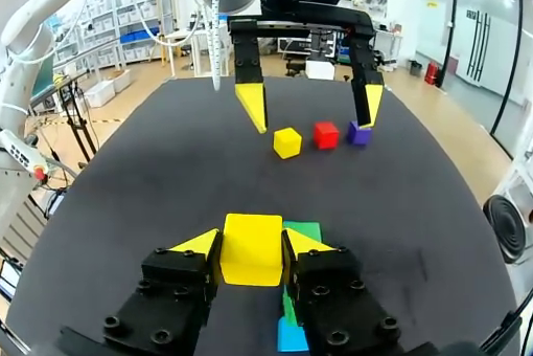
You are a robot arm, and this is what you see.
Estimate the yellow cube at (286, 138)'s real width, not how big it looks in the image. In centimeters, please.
4.0 cm.

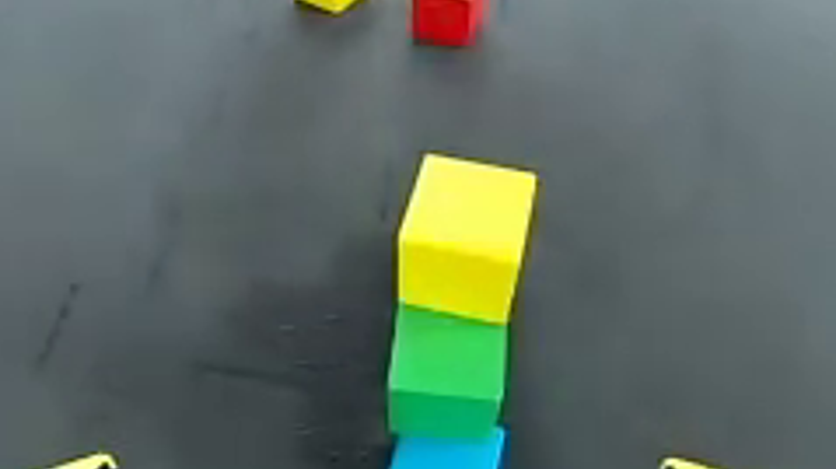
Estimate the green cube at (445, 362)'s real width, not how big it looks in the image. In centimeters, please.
3.1 cm.

